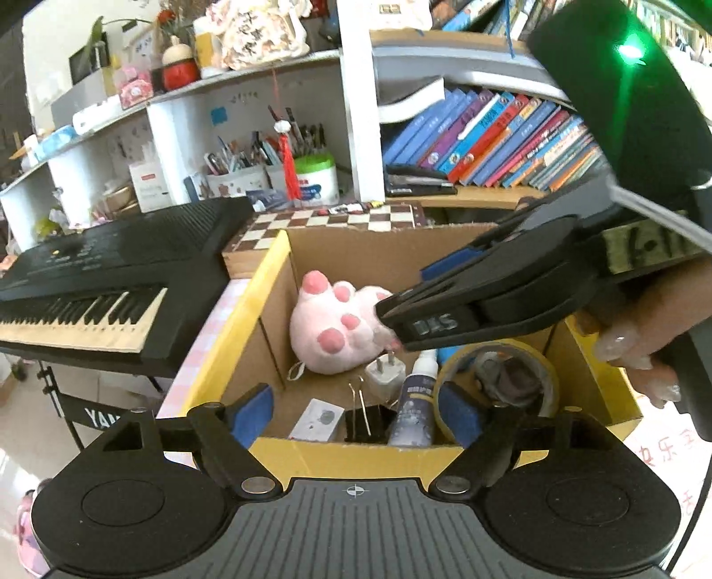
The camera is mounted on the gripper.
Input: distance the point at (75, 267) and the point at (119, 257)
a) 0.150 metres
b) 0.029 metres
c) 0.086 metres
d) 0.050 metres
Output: a
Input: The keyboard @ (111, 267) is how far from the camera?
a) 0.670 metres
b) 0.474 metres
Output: b
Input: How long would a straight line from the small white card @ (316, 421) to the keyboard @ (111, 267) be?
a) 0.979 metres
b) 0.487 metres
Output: b
